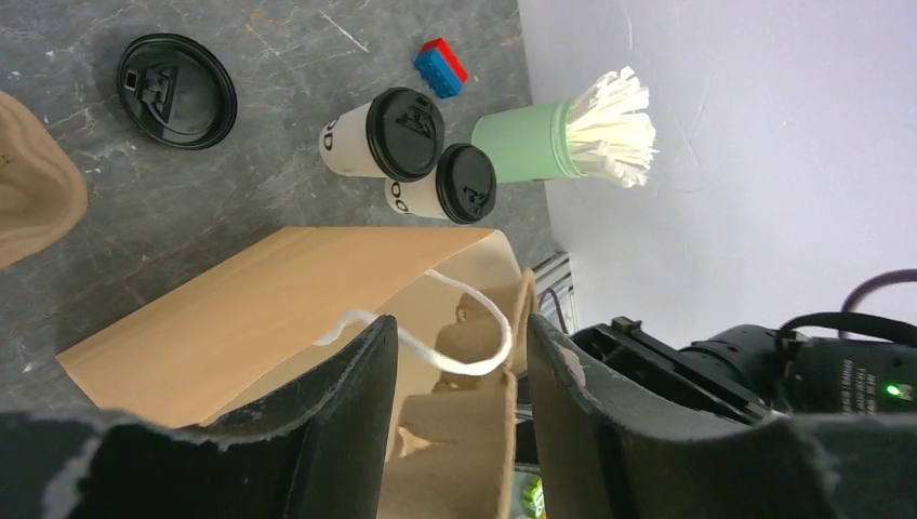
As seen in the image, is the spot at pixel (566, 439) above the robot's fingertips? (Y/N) N.
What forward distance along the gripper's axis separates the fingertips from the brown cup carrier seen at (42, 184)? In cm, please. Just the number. 14.0
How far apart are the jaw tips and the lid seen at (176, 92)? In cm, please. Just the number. 37.5
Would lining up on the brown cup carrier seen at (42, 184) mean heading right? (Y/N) N.
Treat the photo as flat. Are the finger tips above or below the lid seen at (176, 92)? Below.
